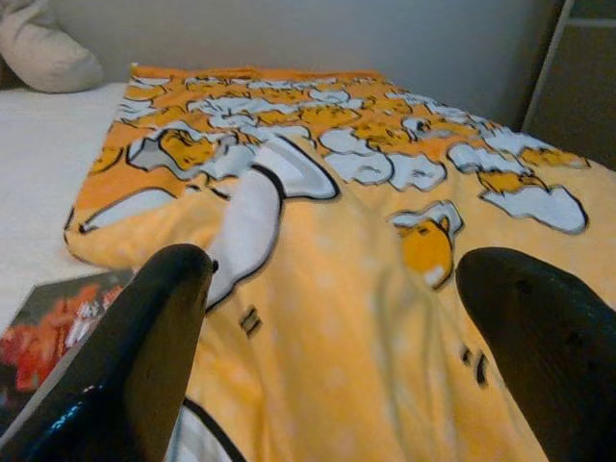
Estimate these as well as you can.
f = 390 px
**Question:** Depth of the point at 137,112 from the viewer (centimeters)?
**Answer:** 81.9

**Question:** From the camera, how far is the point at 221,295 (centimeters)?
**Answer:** 27.6

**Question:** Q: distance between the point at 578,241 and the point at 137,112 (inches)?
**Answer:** 31.5

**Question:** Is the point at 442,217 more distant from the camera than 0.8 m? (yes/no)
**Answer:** no

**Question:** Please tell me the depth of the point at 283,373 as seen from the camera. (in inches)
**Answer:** 8.8

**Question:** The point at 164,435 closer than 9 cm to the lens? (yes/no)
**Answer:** yes

